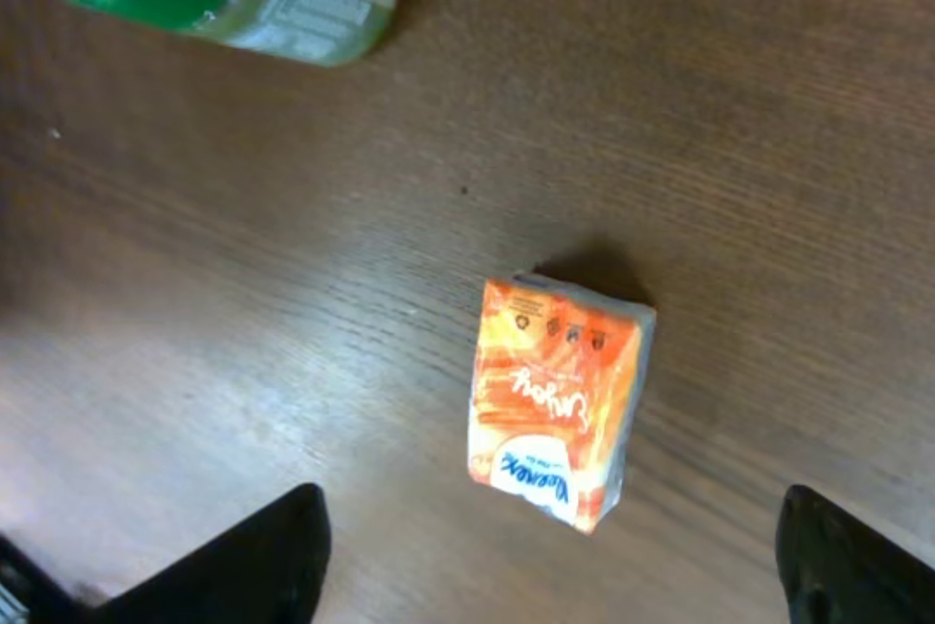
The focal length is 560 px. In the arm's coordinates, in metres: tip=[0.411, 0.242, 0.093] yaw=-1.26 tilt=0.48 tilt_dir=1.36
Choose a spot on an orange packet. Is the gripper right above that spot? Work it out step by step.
Orange packet: at (563, 337)
Where the gripper would land: (672, 364)
Error right in the picture ≈ -0.026 m
Error up in the picture ≈ 0.013 m
Picture right, in the arm's axes = (cos(yaw), sin(yaw)) = (cos(-1.26), sin(-1.26)) = (0.306, -0.952)
Picture up, in the arm's axes = (-sin(yaw), cos(yaw)) = (0.952, 0.306)
Move = error right * picture right + error up * picture up = -0.026 * (0.306, -0.952) + 0.013 * (0.952, 0.306) = (0.004, 0.029) m
New position = tip + move = (0.411, 0.242) + (0.004, 0.029) = (0.415, 0.271) m
Distance to move = sqrt(0.004^2 + 0.029^2) = 0.029 m
Lined up (within 0.02 m)? 0.029 >= 0.02, so no
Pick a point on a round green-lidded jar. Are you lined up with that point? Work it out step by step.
Round green-lidded jar: at (314, 32)
Where the gripper would land: (672, 364)
Error right in the picture ≈ -0.111 m
Error up in the picture ≈ 0.105 m
Picture right, in the arm's axes = (cos(yaw), sin(yaw)) = (cos(-1.26), sin(-1.26)) = (0.306, -0.952)
Picture up, in the arm's axes = (-sin(yaw), cos(yaw)) = (0.952, 0.306)
Move = error right * picture right + error up * picture up = -0.111 * (0.306, -0.952) + 0.105 * (0.952, 0.306) = (0.066, 0.138) m
New position = tip + move = (0.411, 0.242) + (0.066, 0.138) = (0.477, 0.380) m
Distance to move = sqrt(0.066^2 + 0.138^2) = 0.153 m
Lined up (within 0.02 m)? 0.153 >= 0.02, so no
